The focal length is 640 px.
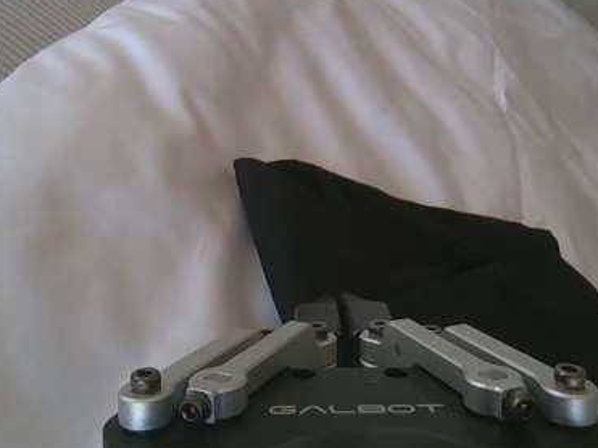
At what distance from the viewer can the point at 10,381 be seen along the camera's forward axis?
186 mm

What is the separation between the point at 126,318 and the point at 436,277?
17.3cm

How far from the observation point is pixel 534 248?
0.393m

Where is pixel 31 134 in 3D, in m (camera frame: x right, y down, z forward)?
(-0.110, -0.037, 0.258)

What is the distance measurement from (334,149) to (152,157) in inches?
5.36

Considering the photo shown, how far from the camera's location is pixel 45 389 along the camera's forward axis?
19.1cm

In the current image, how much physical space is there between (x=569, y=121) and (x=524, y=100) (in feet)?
0.326

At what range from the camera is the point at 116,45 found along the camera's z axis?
1.144 feet

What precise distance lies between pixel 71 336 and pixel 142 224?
0.057 metres

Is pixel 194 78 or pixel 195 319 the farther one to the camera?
pixel 194 78

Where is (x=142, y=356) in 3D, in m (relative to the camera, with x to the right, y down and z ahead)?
(-0.051, 0.043, 0.214)

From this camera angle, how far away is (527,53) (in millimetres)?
787

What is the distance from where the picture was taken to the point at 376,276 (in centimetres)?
30.6

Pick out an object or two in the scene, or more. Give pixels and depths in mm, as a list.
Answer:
- shirt [461, 289]: 334 mm

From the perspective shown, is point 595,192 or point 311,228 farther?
point 595,192

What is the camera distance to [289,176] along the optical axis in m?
0.319

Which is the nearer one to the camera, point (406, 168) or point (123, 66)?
point (123, 66)

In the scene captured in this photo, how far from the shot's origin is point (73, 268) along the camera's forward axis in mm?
219
